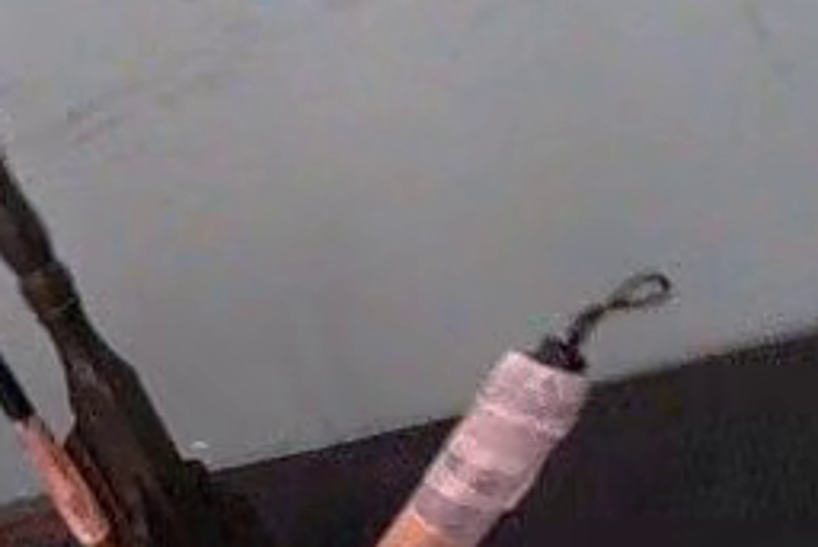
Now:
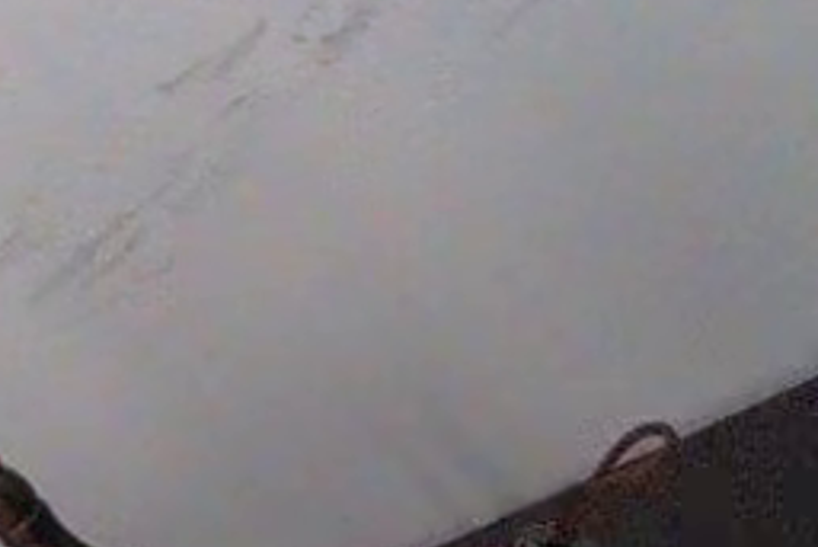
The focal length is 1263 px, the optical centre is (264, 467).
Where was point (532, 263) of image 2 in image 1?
[455, 222]
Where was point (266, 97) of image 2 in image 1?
[273, 23]
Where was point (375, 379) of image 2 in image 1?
[295, 291]
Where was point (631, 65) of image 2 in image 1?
[578, 77]
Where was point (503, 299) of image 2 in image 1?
[423, 246]
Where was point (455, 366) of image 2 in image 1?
[367, 295]
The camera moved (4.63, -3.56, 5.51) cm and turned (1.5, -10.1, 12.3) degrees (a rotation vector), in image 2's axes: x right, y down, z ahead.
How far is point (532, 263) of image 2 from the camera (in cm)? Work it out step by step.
In image 1: (455, 222)
Lens distortion: small
Without the rotation = (455, 222) rotated by (-1.5, 10.1, -12.3) degrees = (632, 186)
Shift in x = 632 - 532 = 100 px
Pixels from centre = 632 - 264 = 368 px
Depth = (focal length × move right - pixels from centre × move ahead) / shift = (1263 × 4.63 - 368 × 5.51) / 100 = (5847.69 - 2027.68) / 100 = 3820.01 / 100 = 38.2 cm
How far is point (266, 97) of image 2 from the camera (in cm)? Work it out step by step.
In image 1: (273, 23)
Lens distortion: small
Without the rotation = (273, 23) rotated by (-1.5, 10.1, -12.3) degrees = (403, 40)
Shift in x = 403 - 266 = 137 px
Pixels from centre = 403 - 264 = 139 px
Depth = (focal length × move right - pixels from centre × move ahead) / shift = (1263 × 4.63 - 139 × 5.51) / 137 = (5847.69 - 765.89) / 137 = 5081.8 / 137 = 37.1 cm
